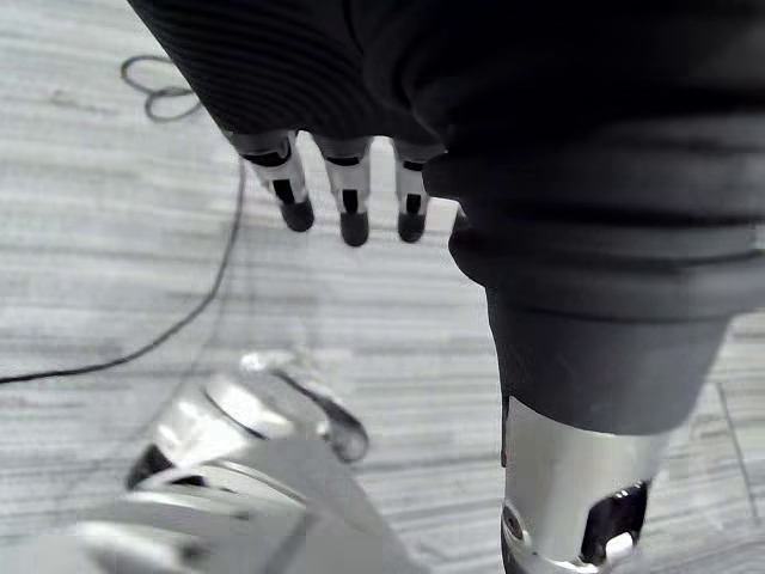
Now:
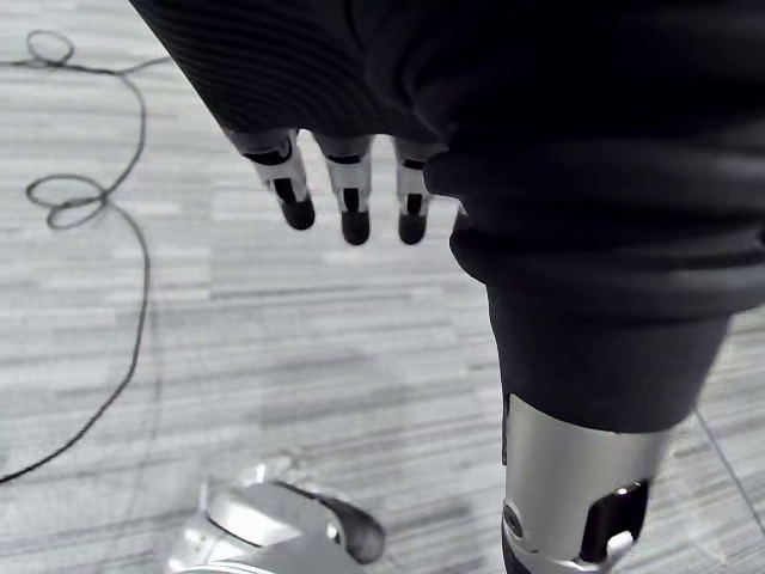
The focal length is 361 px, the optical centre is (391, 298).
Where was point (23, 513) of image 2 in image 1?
[146, 401]
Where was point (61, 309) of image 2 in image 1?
[166, 208]
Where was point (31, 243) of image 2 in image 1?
[130, 130]
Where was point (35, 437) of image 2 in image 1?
[152, 332]
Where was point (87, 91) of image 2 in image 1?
out of view
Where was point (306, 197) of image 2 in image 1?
on the gripper
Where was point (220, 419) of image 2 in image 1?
[318, 341]
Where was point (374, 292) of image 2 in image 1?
hidden
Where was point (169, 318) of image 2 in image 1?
[269, 236]
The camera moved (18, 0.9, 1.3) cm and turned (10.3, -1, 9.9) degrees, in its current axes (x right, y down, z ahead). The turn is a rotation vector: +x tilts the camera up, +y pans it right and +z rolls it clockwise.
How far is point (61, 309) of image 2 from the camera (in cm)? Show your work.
Match in image 1: (166, 208)
Lens distortion: small
Without the rotation = (166, 208) rotated by (-10.3, 1, -9.9) degrees = (172, 313)
Disparity in x = 172 − 61 = 111 px
Pixels from centre = 172 − 391 = -219 px
Depth = (focal length × move right − pixels from centre × move ahead) / disparity = (361 × 18 − (-219) × 1.3) / 111 = (6498 − (-284.7)) / 111 = 6782.7 / 111 = 61.1 cm
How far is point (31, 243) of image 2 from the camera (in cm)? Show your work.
Match in image 1: (130, 130)
Lens distortion: small
Without the rotation = (130, 130) rotated by (-10.3, 1, -9.9) degrees = (135, 247)
Disparity in x = 135 − 31 = 104 px
Pixels from centre = 135 − 391 = -256 px
Depth = (focal length × move right − pixels from centre × move ahead) / disparity = (361 × 18 − (-256) × 1.3) / 104 = (6498 − (-332.8)) / 104 = 6830.8 / 104 = 65.7 cm
